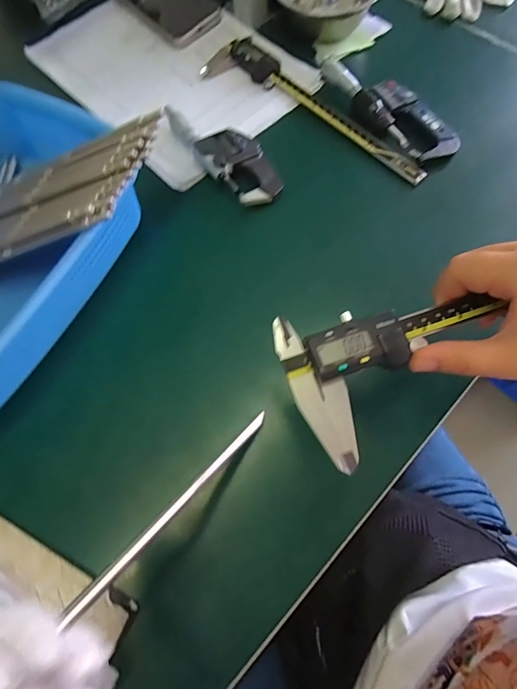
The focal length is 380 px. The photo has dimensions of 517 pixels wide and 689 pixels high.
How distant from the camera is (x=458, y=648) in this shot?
0.252 m

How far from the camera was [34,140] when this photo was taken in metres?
0.379

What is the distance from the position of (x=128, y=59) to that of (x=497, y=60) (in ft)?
1.423

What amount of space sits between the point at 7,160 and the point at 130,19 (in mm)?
244

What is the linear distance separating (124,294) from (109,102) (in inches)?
9.31

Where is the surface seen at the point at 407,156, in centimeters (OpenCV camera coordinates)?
(14.7, -18.6, 37.5)

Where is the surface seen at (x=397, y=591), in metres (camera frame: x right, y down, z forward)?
(0.117, 0.208, 0.319)

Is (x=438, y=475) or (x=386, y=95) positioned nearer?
(x=386, y=95)

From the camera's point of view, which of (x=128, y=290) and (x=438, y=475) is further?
(x=438, y=475)

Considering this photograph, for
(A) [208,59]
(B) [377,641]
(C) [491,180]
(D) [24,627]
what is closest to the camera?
(D) [24,627]

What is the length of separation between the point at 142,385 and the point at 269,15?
1.496 ft

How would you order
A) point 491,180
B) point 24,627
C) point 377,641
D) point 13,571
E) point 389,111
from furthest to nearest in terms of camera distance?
point 491,180
point 389,111
point 377,641
point 13,571
point 24,627

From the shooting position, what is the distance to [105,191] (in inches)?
11.50

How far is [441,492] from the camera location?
45.5 centimetres

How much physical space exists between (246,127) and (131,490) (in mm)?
380

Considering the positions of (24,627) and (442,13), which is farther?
(442,13)

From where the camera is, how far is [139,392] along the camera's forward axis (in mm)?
334

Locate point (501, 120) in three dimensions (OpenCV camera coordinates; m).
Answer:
(0.304, -0.280, 0.474)

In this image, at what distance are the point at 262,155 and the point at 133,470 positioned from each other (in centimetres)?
31.7

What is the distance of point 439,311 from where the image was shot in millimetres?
240

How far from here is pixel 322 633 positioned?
1.077 feet

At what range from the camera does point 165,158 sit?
0.393 m

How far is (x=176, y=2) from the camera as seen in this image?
1.813 feet
